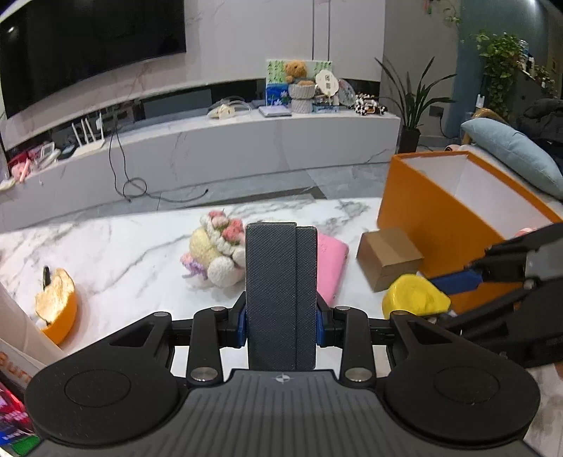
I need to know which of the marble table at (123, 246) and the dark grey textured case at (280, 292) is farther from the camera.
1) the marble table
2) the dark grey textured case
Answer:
1)
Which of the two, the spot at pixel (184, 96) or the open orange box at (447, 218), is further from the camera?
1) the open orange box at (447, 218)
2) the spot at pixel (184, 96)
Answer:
2)
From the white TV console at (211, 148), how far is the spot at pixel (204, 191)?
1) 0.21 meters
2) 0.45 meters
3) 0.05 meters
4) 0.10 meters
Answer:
1)
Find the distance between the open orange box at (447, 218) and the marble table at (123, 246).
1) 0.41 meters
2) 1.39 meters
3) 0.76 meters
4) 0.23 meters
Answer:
1)
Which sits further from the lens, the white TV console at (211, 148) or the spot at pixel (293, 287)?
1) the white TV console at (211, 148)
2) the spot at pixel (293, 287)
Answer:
1)
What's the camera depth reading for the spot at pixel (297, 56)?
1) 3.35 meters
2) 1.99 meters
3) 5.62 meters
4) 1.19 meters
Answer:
4)
